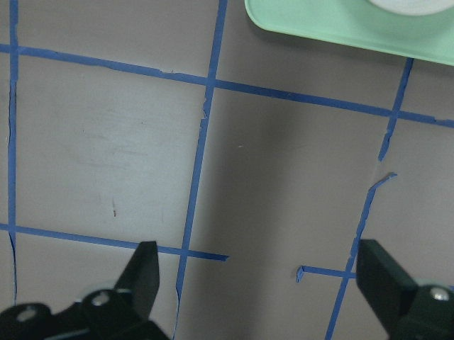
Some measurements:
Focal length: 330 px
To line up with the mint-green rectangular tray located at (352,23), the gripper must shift right.
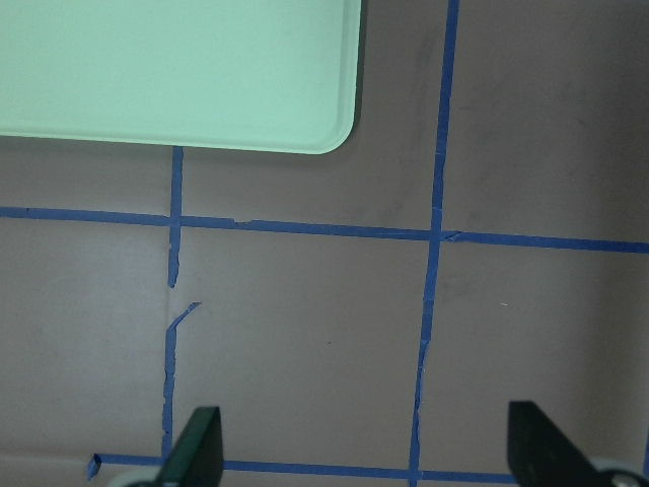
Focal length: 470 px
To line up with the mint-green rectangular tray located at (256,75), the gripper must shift left.
